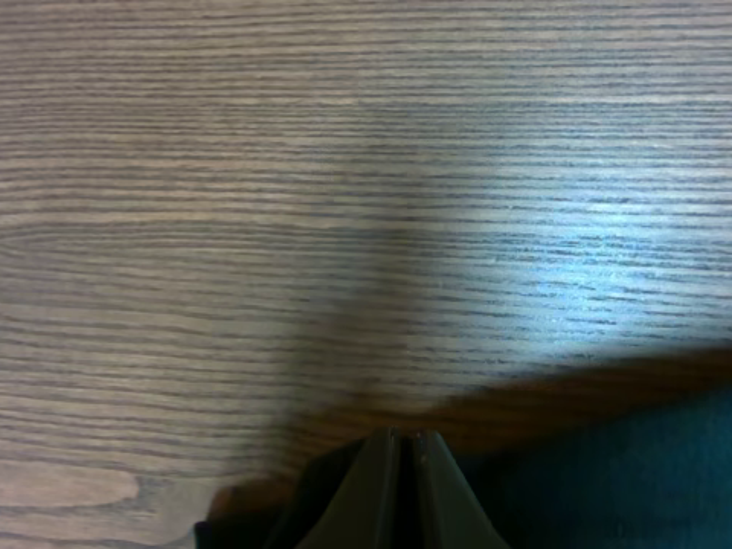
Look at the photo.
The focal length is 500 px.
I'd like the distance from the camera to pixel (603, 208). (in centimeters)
14.9 centimeters
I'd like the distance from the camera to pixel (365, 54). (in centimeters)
16.4 centimeters
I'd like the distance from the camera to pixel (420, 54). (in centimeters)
16.0 centimeters
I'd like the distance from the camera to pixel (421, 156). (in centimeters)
16.0 centimeters
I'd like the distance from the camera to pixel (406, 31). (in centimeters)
16.1 centimeters
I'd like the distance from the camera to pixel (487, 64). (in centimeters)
15.6 centimeters
